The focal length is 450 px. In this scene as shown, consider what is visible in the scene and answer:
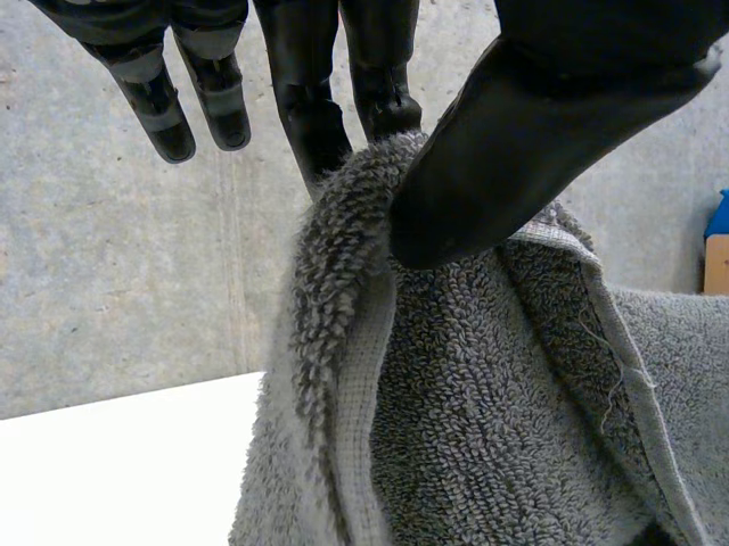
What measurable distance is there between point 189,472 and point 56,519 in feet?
0.325

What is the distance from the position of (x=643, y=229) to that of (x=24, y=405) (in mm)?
1234

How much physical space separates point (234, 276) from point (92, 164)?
23.0 centimetres

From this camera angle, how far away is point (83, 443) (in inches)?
18.78

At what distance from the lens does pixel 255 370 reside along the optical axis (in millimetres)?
682

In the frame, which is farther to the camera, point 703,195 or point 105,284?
point 703,195

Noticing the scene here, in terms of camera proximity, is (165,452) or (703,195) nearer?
(165,452)

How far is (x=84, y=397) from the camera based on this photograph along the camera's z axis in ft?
1.908

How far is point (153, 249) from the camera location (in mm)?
605

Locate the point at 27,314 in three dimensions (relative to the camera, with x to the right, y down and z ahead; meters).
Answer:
(-0.418, 0.047, 0.548)

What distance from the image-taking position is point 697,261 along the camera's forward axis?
46.62 inches

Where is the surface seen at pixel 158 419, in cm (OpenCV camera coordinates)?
(-24.7, 17.0, 53.0)

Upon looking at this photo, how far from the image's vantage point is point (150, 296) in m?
0.609

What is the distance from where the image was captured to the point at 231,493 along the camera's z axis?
14.37 inches

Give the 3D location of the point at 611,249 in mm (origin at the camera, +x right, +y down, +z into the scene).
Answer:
(564, -62, 1021)

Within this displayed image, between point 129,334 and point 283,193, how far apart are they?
11.53 inches

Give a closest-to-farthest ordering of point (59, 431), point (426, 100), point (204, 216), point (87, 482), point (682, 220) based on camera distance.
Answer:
point (87, 482) < point (59, 431) < point (204, 216) < point (426, 100) < point (682, 220)

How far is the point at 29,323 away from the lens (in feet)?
1.801

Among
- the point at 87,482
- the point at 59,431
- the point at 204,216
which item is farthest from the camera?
the point at 204,216

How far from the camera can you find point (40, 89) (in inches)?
20.99

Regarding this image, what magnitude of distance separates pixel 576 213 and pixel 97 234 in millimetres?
890

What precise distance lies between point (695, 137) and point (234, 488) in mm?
1287

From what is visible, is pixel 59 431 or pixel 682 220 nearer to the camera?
pixel 59 431
